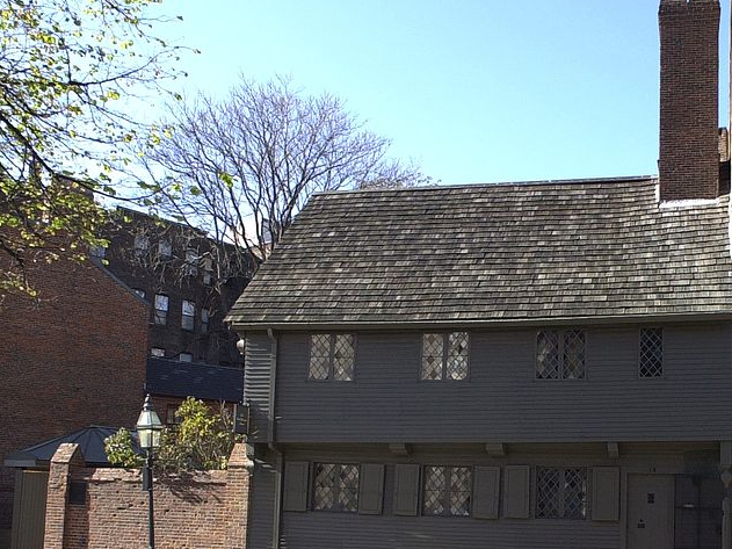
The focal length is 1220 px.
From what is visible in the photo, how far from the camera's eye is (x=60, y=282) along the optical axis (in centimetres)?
3287

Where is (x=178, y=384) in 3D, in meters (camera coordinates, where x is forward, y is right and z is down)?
(38.20, -5.86, 3.44)

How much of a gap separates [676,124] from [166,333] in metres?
37.0

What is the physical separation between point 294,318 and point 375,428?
2529mm

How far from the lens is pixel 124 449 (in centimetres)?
2489

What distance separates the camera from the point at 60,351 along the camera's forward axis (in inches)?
1289

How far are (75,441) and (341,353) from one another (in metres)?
8.87

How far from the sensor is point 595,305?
21.0 m

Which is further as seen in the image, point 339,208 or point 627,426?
point 339,208

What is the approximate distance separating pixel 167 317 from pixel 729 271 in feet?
128

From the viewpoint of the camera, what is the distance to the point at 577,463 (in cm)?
2141

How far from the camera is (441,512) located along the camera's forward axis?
22073 mm

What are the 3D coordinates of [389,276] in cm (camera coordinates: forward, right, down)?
(2300, 44, 4)

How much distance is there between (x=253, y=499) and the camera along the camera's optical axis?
23.0 m

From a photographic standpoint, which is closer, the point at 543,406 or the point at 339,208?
the point at 543,406

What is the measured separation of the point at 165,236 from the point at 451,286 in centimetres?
2406

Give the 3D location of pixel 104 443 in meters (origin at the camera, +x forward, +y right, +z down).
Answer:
(27.23, -5.79, 3.76)

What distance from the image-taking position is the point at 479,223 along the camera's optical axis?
77.8 feet

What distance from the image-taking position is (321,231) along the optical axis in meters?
24.6

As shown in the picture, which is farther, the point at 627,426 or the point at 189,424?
the point at 189,424

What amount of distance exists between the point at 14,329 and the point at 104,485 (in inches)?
337
